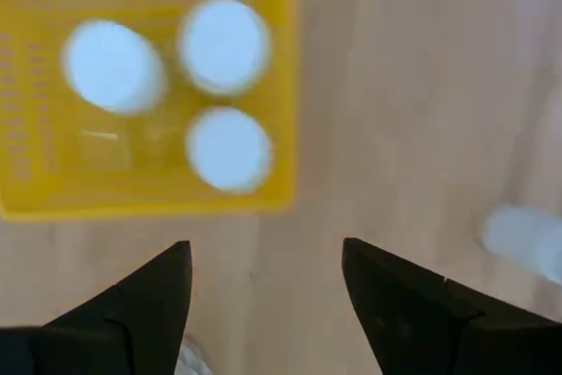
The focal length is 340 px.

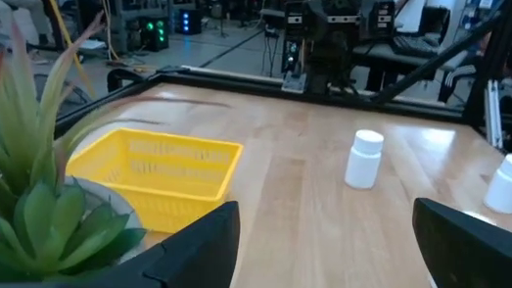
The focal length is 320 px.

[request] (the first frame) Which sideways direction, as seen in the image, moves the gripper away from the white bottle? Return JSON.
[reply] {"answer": "left"}
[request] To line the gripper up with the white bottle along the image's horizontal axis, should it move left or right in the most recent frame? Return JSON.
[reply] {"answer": "right"}
